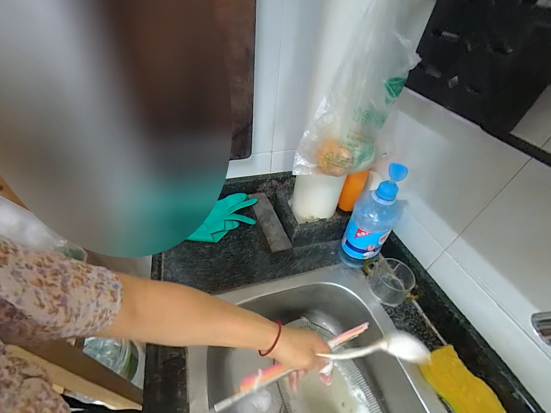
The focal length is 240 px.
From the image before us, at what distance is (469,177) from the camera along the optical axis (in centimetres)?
42.9

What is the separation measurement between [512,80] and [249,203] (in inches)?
20.47

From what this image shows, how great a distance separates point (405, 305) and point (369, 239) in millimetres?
163

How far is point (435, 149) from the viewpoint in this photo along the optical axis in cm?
44.5

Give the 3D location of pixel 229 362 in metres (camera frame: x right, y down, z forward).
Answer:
(-0.102, 0.343, 0.534)

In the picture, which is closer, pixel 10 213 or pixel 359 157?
pixel 10 213

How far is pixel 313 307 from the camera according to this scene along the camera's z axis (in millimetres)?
591

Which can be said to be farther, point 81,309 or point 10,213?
point 10,213

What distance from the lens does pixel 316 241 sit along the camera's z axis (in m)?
0.609

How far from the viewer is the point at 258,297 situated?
1.660 ft

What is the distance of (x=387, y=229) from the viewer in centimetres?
47.0

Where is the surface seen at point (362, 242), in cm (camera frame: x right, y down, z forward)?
(17.9, 7.4, 49.9)

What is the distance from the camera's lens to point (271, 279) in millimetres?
527

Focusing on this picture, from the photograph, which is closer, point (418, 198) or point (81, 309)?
point (81, 309)

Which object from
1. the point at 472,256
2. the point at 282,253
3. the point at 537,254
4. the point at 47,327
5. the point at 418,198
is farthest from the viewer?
the point at 282,253

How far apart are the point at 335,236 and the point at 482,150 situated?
327 millimetres

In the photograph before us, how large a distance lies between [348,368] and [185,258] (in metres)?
0.430

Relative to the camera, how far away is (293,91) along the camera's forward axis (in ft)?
2.577

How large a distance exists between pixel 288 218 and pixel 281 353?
29.1 cm

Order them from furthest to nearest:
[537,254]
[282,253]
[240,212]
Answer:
[240,212], [282,253], [537,254]

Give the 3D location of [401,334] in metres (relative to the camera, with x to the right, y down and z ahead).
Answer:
(0.191, 0.194, 0.367)

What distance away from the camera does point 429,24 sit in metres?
0.384

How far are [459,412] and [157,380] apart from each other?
0.463 meters
